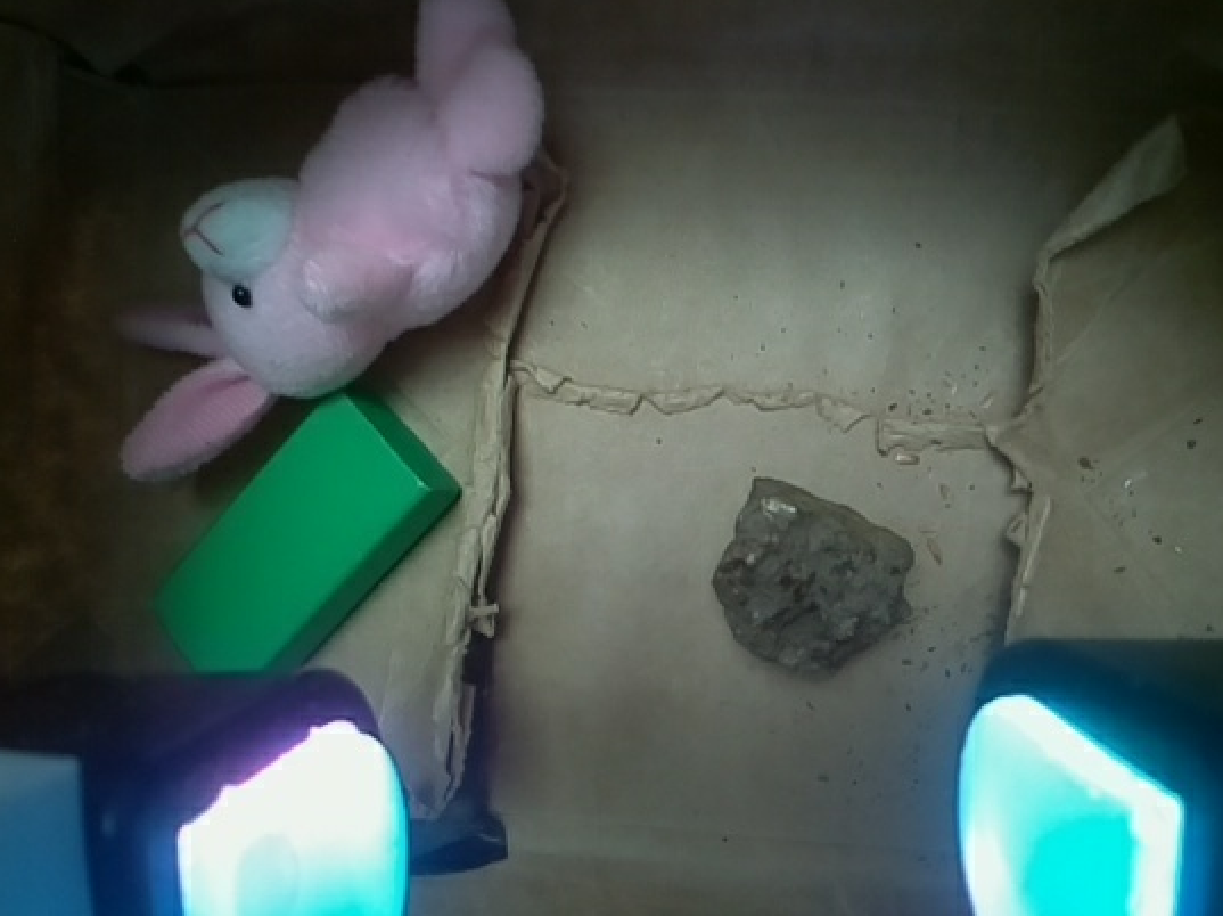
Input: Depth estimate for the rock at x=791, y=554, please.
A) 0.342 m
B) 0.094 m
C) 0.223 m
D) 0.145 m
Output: D
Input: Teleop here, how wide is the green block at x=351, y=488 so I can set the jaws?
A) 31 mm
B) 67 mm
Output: A
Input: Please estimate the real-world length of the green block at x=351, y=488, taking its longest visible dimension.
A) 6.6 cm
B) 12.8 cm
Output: A
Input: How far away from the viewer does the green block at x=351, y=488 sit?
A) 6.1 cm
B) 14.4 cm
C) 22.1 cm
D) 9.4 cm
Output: B
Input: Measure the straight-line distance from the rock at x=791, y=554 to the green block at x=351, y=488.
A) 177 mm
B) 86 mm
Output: B
